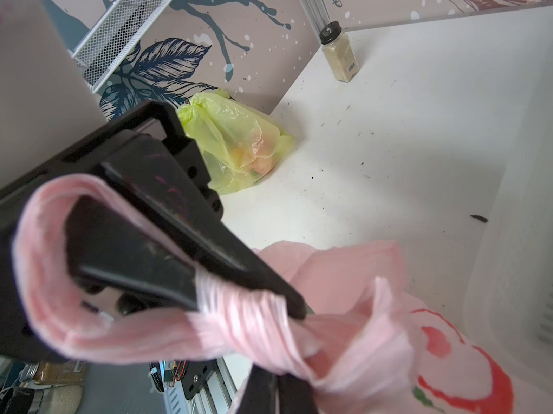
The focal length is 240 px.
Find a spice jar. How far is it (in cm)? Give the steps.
Position in the image: (337, 49)
Endpoints: (326, 57), (351, 47)
Span in pixels = sqrt((351 - 326)**2 + (57 - 47)**2) = 27 px
True span ~ 5.2 cm
Depth = focal length * true span / span in pixels = 240 * 5.2 / 27 = 46.2 cm
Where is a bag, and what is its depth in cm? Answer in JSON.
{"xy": [243, 142], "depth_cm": 49.0}
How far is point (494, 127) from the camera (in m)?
0.315
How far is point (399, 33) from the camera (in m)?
0.507
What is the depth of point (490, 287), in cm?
17.2
